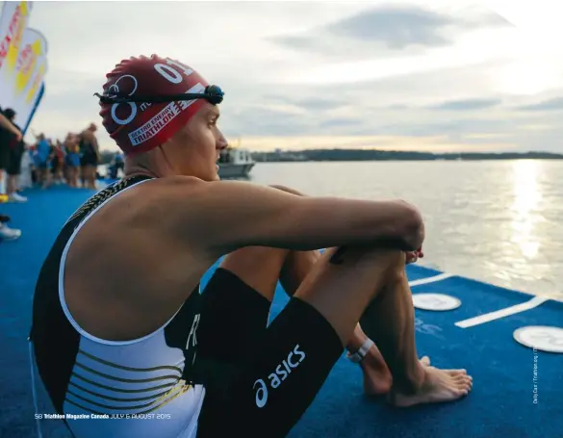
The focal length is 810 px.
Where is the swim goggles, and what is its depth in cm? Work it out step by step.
Position in the image: (206, 94)
Opposite edges: (94, 95), (224, 94)
Span in pixels = √((224 − 94)² + (95 − 94)²) = 130 px
Actual span ≈ 23.6 cm
Distance = focal length × actual span / span in pixels = 810 × 23.6 / 130 = 147.0 cm
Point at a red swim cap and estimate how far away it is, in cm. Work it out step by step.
Position in the image: (149, 115)
Opposite edges: (112, 138), (187, 65)
Span in pixels = √((187 − 112)² + (138 − 65)²) = 105 px
Actual span ≈ 18.5 cm
Distance = focal length × actual span / span in pixels = 810 × 18.5 / 105 = 142.7 cm
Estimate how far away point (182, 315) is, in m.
1.39
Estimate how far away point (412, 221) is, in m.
1.50
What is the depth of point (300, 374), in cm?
145.7
